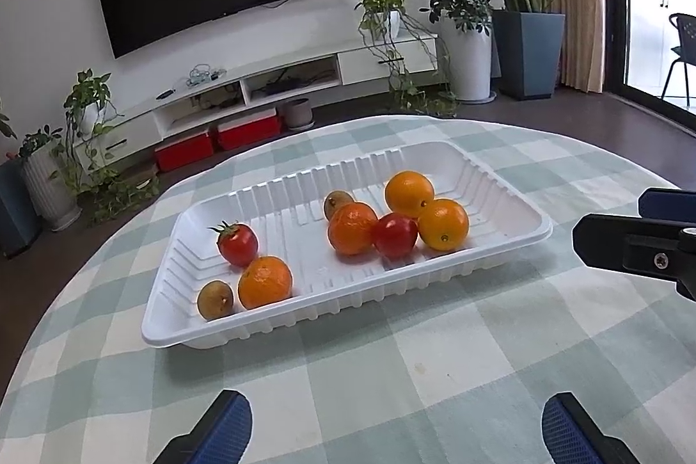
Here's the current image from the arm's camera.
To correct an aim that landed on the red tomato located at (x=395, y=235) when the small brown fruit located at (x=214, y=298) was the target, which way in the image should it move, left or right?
Left
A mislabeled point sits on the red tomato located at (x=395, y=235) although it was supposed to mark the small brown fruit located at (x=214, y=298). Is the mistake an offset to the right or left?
Right
